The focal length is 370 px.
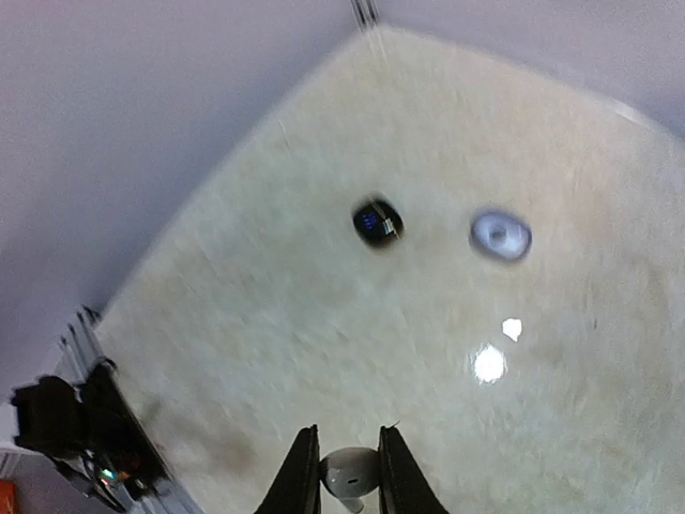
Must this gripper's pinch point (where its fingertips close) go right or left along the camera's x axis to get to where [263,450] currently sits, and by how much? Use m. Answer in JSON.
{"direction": "left", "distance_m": 0.083}

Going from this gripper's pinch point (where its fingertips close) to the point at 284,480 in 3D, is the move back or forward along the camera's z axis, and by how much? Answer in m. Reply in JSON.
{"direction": "back", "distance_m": 0.027}

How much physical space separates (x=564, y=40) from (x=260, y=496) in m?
0.668

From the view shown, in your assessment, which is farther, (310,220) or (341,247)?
(310,220)

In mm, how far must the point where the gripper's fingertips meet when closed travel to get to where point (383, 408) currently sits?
245

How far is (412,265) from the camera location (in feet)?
1.204

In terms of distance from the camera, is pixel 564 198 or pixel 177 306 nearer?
pixel 564 198

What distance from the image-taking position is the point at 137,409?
15.47 inches

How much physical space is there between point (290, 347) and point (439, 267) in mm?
173

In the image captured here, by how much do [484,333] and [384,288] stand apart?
10.9 centimetres

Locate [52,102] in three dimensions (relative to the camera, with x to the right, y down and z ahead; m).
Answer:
(-0.356, -0.187, 0.320)

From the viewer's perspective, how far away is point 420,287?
1.167ft

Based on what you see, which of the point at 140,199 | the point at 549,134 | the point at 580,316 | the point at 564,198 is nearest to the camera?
the point at 580,316

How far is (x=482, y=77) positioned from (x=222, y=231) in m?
0.414

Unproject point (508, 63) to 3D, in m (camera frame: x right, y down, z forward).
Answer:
(0.238, -0.277, 0.442)

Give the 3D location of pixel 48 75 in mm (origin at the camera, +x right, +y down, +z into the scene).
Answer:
(-352, -214, 298)

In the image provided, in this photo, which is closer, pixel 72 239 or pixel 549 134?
pixel 549 134

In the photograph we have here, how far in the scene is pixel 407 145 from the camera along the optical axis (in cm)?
43.0

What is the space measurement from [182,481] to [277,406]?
0.160 meters

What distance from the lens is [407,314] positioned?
0.348m

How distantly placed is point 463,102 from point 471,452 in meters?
0.408

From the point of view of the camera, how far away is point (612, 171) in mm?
336

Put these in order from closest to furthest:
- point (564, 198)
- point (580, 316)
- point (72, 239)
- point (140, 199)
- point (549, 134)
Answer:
1. point (580, 316)
2. point (564, 198)
3. point (549, 134)
4. point (72, 239)
5. point (140, 199)

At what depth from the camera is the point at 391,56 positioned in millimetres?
512

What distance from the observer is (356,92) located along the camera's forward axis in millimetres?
496

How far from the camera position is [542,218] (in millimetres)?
344

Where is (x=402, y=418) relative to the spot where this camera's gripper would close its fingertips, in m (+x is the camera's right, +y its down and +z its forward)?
(0.053, 0.096, 0.217)
